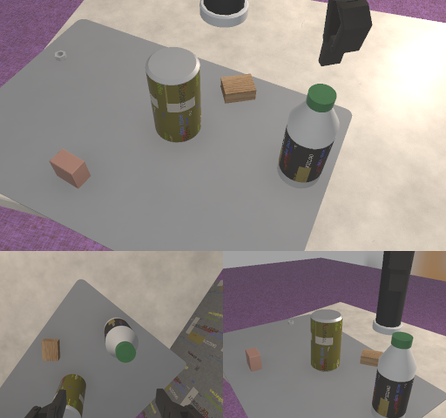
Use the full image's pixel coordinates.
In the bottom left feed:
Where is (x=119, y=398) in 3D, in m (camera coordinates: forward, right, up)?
(0.444, 0.020, -0.170)

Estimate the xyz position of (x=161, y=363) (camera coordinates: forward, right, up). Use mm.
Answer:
(424, 123, -74)

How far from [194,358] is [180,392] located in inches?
7.02

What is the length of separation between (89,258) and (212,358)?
669 mm

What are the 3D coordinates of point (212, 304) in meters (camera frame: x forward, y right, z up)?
(0.901, 0.526, 0.156)

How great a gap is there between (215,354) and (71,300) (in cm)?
66.3

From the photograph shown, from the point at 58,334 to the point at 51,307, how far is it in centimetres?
6.2

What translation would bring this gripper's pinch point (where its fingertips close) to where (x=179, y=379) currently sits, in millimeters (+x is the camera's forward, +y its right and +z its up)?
(675, 341, -160)

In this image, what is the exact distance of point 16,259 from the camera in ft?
1.112

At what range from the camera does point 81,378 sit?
0.409 metres

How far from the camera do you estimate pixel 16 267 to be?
34.3 cm

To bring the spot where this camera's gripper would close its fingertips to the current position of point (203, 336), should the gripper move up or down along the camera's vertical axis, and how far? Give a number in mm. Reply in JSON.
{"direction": "up", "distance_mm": 58}

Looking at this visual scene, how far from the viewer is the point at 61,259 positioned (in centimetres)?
34.5

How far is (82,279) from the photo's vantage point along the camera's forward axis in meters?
0.358

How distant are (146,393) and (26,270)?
16.15 inches

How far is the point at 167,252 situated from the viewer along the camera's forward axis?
1.171ft

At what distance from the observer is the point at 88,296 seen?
368mm

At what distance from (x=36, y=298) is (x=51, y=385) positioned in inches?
8.60

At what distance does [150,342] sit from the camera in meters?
0.407

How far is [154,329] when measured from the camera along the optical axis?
15.77 inches
